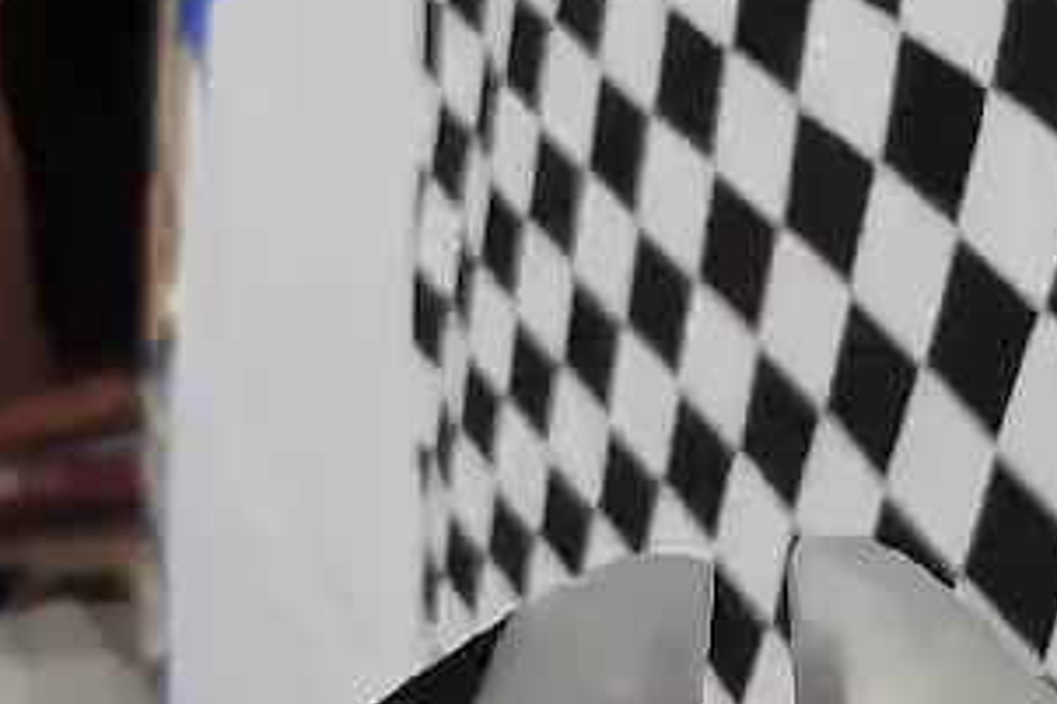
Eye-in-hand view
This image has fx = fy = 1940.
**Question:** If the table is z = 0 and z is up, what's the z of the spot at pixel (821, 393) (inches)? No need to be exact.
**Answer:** Around 0 in

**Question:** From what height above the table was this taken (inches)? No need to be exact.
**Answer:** Around 6 in

